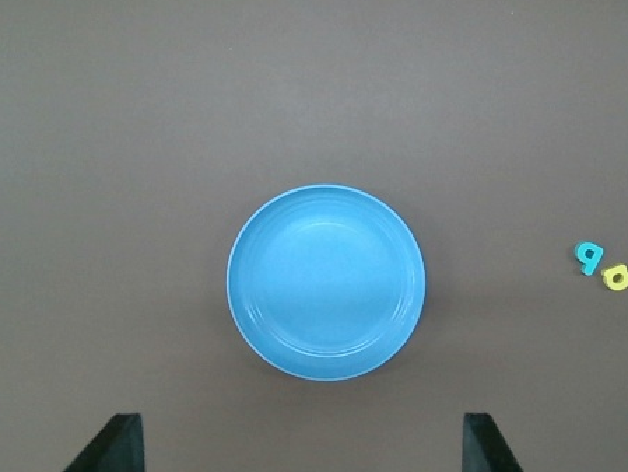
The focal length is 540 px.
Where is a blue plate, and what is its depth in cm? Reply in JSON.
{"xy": [326, 266], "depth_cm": 55.7}
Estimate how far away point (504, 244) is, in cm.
55.7
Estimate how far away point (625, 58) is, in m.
0.542
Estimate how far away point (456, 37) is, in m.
0.544
